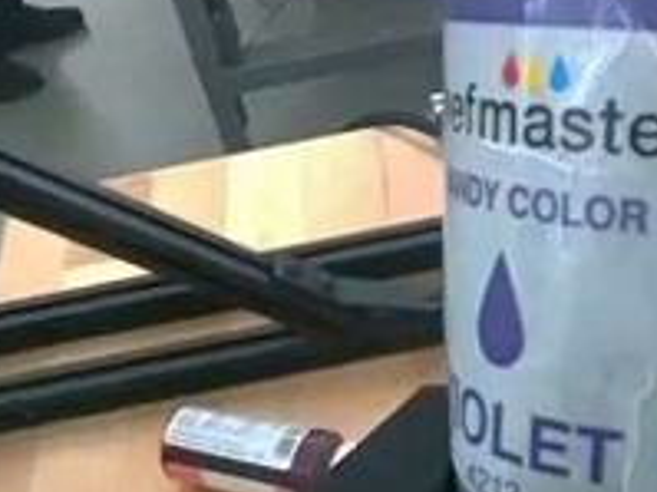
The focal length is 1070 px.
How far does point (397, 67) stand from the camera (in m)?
2.053

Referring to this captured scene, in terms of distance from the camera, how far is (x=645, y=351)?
0.073 meters

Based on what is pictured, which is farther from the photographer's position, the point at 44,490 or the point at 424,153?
the point at 424,153

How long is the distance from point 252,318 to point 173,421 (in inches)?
3.29

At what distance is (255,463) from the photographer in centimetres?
47.1

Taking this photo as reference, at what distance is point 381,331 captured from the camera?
52.8 centimetres

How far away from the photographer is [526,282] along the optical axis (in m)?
0.076

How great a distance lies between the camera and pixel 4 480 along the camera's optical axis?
1.781 ft

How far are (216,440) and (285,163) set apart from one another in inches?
9.63

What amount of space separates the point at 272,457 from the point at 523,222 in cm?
40.7

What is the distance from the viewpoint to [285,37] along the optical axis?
1.989 m

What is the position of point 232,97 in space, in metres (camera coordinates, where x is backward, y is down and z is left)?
(-1.972, -0.265, 0.161)

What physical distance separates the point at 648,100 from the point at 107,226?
431 mm

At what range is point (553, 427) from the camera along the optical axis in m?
0.077

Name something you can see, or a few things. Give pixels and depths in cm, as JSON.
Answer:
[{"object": "small red bottle", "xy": [245, 447], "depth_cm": 47.7}, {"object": "black frame rail", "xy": [110, 249], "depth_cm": 49.1}]

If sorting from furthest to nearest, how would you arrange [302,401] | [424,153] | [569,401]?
1. [424,153]
2. [302,401]
3. [569,401]

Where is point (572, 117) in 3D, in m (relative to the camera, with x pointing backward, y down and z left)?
(-0.071, -0.009, -0.017)

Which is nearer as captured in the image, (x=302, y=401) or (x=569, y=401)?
(x=569, y=401)
